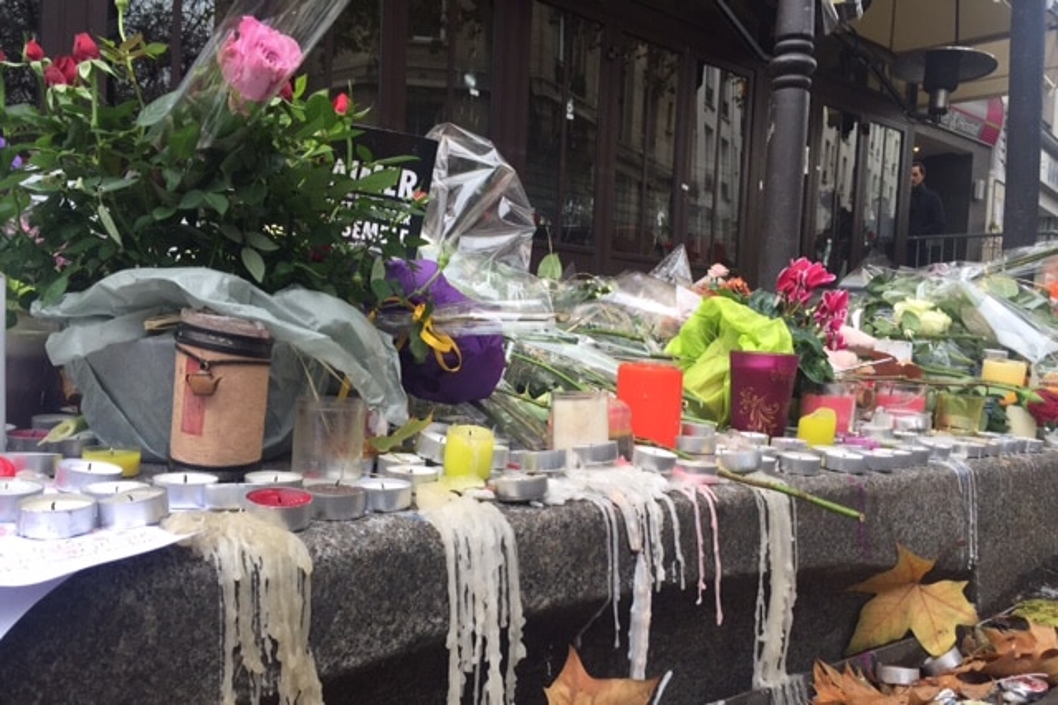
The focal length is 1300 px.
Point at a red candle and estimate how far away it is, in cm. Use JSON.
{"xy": [652, 399], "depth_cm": 97.1}
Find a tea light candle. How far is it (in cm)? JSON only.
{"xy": [55, 517], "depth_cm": 66.0}
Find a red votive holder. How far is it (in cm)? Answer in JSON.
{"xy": [761, 391], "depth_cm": 105.6}
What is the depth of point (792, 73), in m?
1.549
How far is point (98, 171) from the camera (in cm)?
79.4
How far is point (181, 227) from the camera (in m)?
0.812
